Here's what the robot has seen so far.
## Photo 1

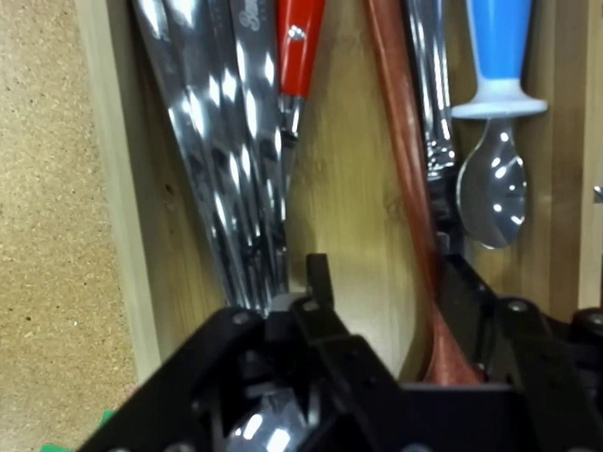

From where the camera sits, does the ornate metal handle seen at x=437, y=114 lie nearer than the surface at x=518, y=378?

no

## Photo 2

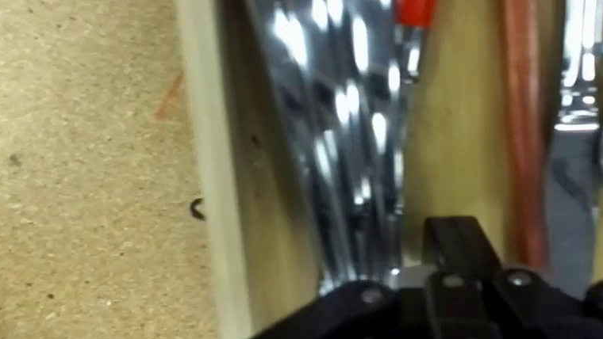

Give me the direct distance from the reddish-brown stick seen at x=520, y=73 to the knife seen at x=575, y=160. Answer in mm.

about 29 mm

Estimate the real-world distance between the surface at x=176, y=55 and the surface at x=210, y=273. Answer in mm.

about 108 mm

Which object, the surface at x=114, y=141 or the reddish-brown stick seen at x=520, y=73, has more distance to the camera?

the surface at x=114, y=141

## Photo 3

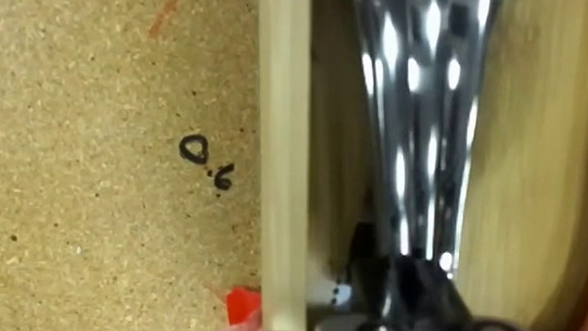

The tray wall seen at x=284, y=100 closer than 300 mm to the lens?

yes

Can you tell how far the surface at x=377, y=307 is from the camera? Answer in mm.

about 144 mm

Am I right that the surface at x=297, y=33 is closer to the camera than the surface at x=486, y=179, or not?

yes

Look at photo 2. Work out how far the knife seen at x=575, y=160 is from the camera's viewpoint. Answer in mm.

about 154 mm

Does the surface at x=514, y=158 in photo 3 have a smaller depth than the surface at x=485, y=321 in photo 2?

no

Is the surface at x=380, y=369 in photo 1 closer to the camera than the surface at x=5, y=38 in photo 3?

yes

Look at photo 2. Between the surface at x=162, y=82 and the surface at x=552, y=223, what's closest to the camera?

the surface at x=552, y=223

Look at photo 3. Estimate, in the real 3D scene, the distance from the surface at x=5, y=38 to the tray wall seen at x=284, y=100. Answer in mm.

about 181 mm

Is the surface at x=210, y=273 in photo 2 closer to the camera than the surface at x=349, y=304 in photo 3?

no

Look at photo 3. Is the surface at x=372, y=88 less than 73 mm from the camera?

no

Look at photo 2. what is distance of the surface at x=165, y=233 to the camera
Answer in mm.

about 296 mm

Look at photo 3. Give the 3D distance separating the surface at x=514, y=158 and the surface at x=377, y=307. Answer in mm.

about 59 mm

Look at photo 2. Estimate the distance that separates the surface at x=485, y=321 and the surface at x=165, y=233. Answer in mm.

about 218 mm

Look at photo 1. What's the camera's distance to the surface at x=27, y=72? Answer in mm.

about 264 mm

